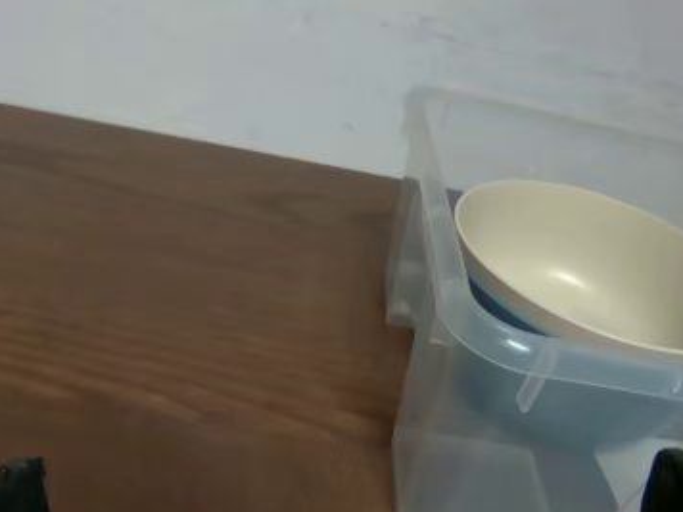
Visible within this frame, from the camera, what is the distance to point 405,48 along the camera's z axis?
55.6cm

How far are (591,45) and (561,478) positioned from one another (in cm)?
43.9

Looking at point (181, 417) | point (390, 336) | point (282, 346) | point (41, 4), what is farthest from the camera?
point (41, 4)

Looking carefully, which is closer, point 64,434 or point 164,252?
point 64,434

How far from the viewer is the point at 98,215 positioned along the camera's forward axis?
0.457 m

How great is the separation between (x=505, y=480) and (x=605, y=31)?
1.474 ft

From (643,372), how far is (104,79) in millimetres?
531

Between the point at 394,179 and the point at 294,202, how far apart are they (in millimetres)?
128

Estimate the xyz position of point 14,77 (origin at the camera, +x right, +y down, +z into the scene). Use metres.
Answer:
(-0.304, -0.166, 0.574)

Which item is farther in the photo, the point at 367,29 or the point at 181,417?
the point at 367,29

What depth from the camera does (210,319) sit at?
1.264 feet

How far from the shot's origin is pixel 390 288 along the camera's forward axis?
1.399ft

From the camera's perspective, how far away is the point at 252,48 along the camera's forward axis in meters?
0.558

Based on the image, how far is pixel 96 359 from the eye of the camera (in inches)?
13.22

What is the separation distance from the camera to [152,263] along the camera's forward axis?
42.2 cm

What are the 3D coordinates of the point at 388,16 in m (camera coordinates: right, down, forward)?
(0.040, -0.207, 0.541)

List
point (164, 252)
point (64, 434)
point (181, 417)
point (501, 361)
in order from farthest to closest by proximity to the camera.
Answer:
point (164, 252)
point (181, 417)
point (64, 434)
point (501, 361)

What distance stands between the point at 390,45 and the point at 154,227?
0.863ft

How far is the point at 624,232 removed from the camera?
39.4 centimetres

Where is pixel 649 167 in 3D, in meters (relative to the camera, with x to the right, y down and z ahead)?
(0.211, -0.061, 0.429)

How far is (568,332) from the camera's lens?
0.909 feet

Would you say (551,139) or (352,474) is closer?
(352,474)

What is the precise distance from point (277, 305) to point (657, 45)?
0.412m
